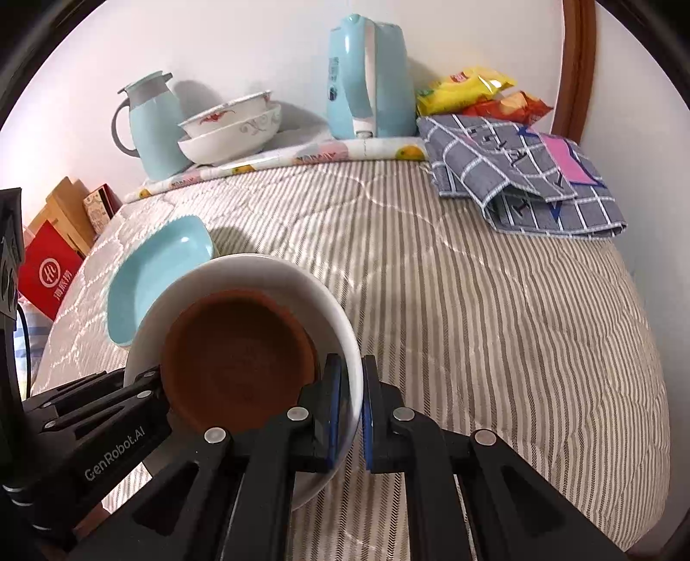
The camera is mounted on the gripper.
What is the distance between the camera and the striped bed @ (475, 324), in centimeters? 18.9 centimeters
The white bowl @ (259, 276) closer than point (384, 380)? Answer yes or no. yes
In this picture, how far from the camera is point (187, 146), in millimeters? 318 millimeters
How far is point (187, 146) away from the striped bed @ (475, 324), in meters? 0.460 meters
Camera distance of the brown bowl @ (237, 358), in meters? 0.117 meters
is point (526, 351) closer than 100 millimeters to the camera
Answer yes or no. no
